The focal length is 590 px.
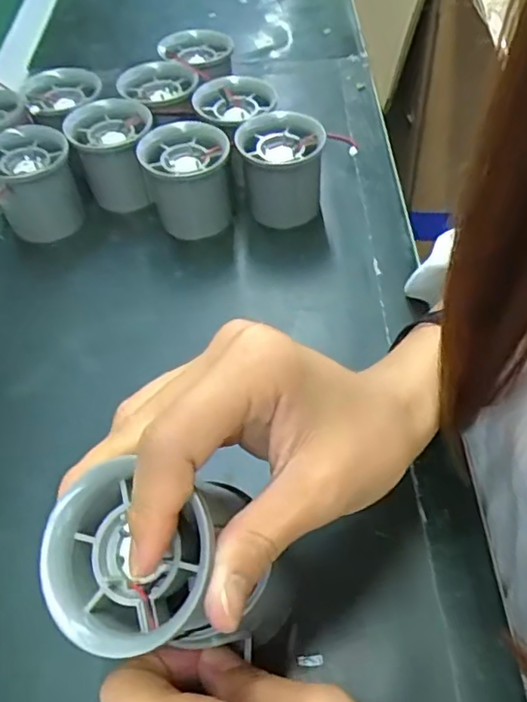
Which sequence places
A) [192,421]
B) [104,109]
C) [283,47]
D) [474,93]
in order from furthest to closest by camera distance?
[283,47]
[474,93]
[104,109]
[192,421]

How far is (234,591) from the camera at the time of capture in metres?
0.156

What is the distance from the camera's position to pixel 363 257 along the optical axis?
386mm

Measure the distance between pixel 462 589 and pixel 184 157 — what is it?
11.81 inches

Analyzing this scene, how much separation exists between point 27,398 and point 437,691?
9.88 inches

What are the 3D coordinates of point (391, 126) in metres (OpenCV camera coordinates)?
(0.115, -0.200, 0.537)

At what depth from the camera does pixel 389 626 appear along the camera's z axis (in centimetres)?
24.7

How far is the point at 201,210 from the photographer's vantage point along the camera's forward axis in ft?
1.437

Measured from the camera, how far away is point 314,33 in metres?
0.591

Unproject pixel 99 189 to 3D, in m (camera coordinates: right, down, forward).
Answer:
(-0.109, -0.108, 0.413)

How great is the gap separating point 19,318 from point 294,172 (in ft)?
0.620

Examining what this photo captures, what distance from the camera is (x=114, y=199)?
0.420m

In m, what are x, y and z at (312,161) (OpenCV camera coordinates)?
(0.031, -0.115, 0.369)

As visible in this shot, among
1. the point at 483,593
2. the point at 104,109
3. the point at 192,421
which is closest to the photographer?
the point at 192,421

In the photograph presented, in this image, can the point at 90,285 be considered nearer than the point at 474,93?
Yes

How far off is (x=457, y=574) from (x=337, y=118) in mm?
373

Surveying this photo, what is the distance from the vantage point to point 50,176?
37.9 cm

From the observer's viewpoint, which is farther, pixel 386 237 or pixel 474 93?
pixel 474 93

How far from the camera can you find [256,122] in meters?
0.393

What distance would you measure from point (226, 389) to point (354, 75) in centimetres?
45.5

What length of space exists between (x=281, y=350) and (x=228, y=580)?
0.067m

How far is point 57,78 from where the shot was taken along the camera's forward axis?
443 millimetres

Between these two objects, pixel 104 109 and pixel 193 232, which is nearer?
pixel 104 109
